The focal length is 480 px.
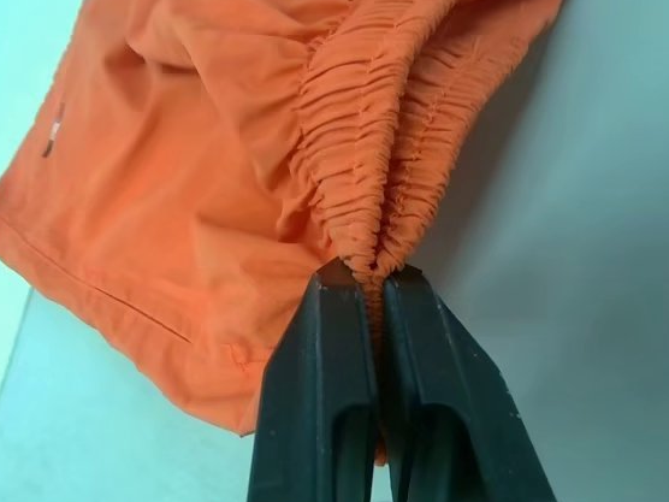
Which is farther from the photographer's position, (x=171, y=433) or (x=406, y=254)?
(x=171, y=433)

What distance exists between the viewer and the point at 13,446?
240mm

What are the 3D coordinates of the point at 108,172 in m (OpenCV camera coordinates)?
(-0.093, -0.032, 0.189)

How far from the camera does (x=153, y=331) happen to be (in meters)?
0.171

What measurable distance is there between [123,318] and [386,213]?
0.445 ft

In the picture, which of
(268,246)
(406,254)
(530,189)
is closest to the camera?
(406,254)

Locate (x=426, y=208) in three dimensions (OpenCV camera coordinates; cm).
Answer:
(1.7, -0.8, 9.0)

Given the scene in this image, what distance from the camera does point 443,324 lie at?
0.236 ft

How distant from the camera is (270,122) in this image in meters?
0.112

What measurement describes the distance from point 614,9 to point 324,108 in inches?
3.96

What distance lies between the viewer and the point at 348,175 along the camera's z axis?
9.1 centimetres

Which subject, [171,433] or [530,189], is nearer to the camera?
[530,189]

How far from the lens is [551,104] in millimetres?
142

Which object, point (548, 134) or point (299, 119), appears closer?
point (299, 119)

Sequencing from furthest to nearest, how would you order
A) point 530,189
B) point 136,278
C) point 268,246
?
1. point 136,278
2. point 530,189
3. point 268,246

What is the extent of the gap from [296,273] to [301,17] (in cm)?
6.9

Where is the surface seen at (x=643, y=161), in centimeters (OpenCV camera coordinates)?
(8.3, -2.4, 12.8)

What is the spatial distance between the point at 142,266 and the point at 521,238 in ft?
0.449

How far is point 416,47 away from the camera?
9.6 cm

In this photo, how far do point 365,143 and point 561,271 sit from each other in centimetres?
7.4

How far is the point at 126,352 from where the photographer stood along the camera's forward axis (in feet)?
0.586

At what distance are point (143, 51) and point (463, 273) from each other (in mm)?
140

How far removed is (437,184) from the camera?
0.092m
